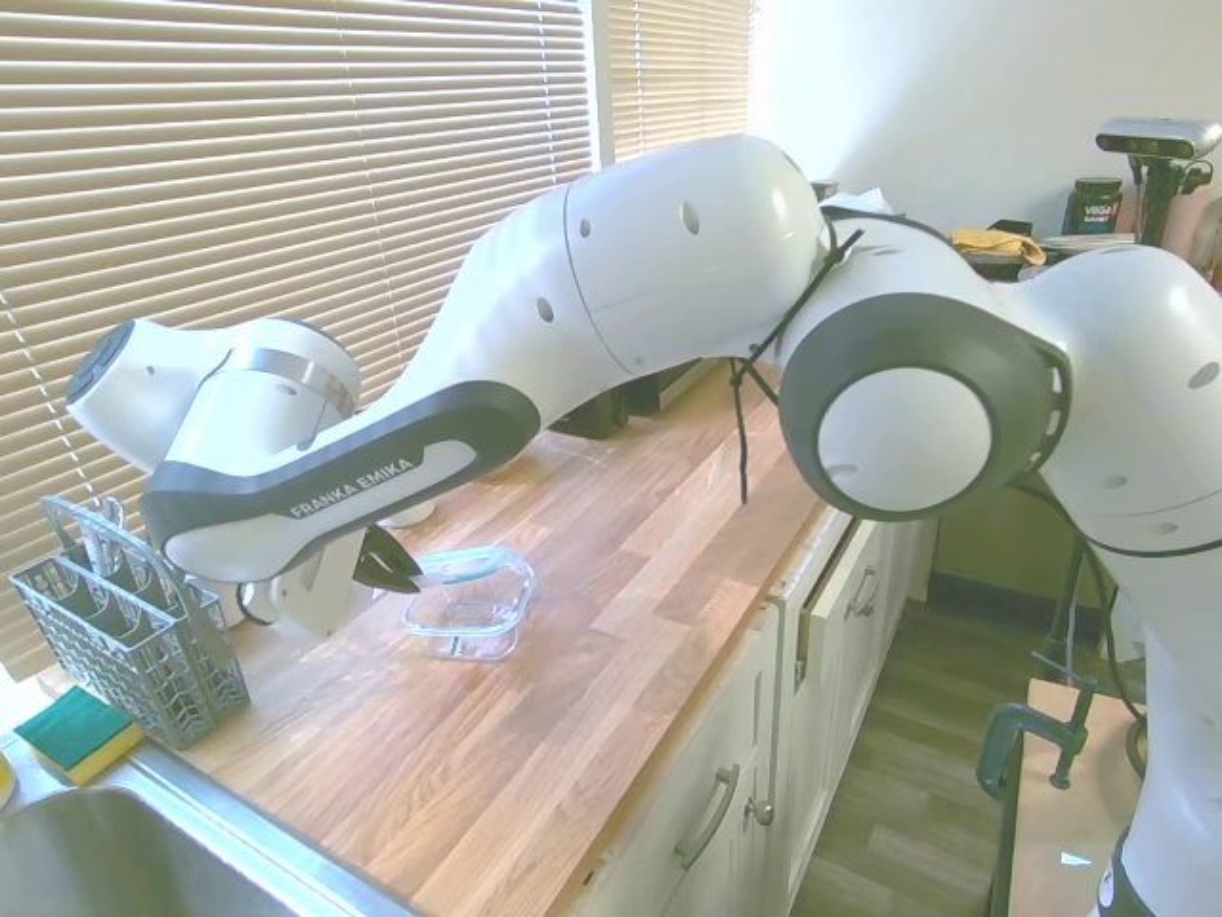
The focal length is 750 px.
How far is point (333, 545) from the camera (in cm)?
63.9
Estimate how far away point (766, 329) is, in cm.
39.3
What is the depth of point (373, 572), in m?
0.689
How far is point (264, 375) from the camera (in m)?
0.472
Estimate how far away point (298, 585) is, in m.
0.602
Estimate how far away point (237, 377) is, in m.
0.469
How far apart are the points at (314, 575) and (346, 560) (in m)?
0.039
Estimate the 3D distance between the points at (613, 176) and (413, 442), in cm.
16.8
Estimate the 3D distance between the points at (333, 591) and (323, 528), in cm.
21.7
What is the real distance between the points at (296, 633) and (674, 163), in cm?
47.2
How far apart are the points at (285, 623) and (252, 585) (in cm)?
4.2
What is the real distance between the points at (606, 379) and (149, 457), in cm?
33.1
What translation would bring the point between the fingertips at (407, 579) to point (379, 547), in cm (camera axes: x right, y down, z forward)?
-1.4, -3.8, -4.8
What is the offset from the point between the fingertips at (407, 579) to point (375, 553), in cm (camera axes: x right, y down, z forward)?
-1.6, -3.3, -5.4
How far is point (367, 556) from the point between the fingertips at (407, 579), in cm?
7.3
